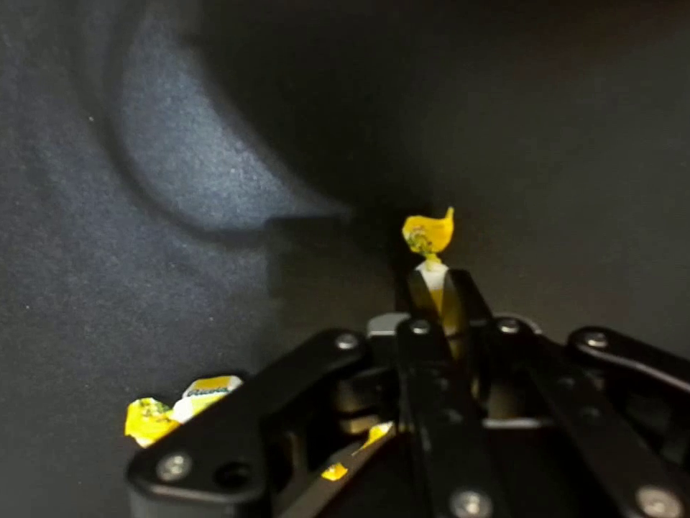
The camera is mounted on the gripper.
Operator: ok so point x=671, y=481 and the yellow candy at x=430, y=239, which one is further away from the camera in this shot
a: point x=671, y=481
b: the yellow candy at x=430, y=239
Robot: b
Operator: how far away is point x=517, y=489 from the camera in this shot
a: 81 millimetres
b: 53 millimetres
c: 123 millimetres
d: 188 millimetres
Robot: a
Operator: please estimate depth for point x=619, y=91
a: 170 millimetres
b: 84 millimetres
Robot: a
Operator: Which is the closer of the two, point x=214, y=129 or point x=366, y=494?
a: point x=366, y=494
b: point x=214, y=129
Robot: a
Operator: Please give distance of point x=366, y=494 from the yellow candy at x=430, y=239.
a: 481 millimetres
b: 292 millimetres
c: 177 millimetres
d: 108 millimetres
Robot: d
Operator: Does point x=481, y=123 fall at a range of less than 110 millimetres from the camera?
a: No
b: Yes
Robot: a
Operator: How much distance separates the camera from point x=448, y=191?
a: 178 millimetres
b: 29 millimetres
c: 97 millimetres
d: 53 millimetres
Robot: a
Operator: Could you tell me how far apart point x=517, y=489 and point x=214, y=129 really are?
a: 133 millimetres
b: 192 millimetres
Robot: a
